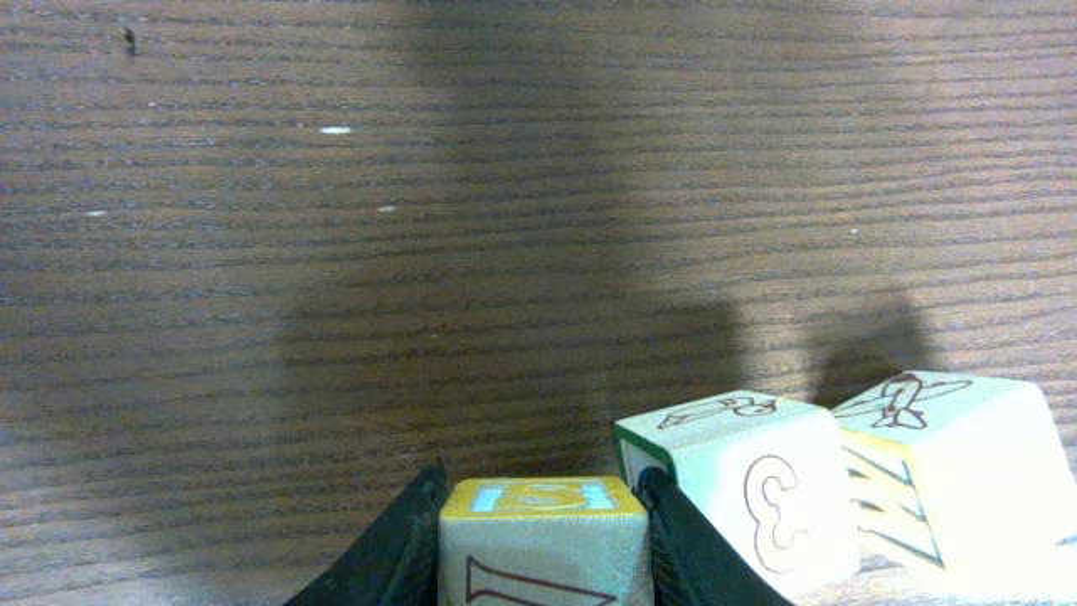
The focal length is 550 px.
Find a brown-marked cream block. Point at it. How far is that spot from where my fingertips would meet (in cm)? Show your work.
Where the fingertips would meet: at (537, 497), depth ≈ 9.5 cm
Brown-marked cream block: at (544, 537), depth ≈ 7.4 cm
Ahead = object depth − fingertip depth = 7.4 − 9.5 = -2.1 cm
Right of the fingertips ≈ 0.1 cm
Down from the fingertips ≈ -0.2 cm
Total distance = √(ahead² + right² + down²) = √((-2.1)² + 0.1² + (-0.2)²) = 2.1 cm
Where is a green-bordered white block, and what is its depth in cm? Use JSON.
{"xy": [746, 445], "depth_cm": 8.8}
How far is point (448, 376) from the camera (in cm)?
10.9
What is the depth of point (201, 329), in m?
0.10
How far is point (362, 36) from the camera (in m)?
0.11
